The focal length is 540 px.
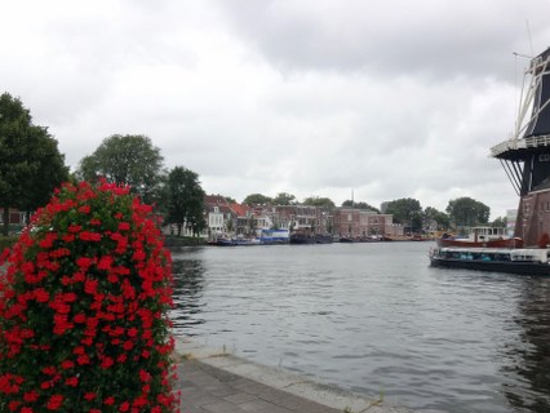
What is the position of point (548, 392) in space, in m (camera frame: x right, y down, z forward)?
(5.24, 3.59, 9.91)

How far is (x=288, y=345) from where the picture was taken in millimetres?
14787

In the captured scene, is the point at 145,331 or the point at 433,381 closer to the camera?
the point at 145,331

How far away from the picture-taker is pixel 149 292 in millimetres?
4504

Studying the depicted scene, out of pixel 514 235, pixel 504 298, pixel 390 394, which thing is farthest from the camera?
pixel 514 235

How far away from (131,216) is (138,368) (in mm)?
1279

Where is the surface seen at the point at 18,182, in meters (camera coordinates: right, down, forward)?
(-22.80, -2.09, 49.86)

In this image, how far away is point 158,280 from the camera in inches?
182

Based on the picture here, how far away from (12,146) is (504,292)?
42.5 metres

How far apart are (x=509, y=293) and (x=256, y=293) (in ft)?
47.2

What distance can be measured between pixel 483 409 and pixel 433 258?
4807cm

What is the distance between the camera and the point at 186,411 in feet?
21.3

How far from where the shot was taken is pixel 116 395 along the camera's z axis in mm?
4428

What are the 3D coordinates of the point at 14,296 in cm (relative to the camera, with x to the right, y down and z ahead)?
(-207, 72, 443)

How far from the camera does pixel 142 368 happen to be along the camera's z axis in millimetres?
4546

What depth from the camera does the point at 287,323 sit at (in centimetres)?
1871

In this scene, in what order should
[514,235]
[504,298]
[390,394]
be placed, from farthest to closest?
[514,235] → [504,298] → [390,394]

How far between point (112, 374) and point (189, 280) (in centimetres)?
3254

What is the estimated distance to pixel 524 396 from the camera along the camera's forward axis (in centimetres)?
967

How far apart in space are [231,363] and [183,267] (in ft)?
137

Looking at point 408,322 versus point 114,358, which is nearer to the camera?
point 114,358

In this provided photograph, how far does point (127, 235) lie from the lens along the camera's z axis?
4513mm
